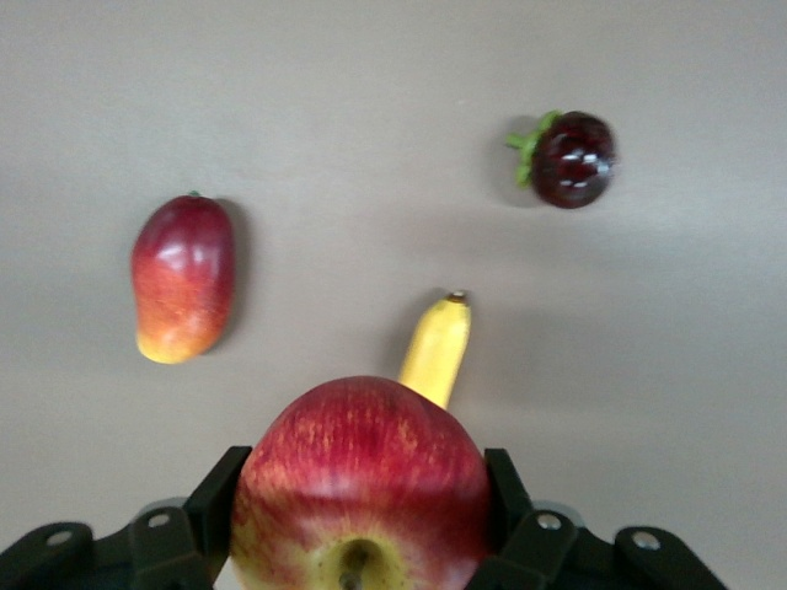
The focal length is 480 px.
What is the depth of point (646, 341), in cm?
37.2
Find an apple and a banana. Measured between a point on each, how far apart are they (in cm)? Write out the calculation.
Apple: at (362, 492), depth ≈ 11.3 cm
Banana: at (433, 359), depth ≈ 33.6 cm
Offset in the image plane ≈ 3.4 cm
Depth offset = 33.6 - 11.3 = 22.3 cm
Total distance = √(offset in the image plane² + depth offset²) = √(3.4² + 22.3²) = 22.6 cm
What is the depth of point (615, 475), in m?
0.395
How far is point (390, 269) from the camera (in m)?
0.361
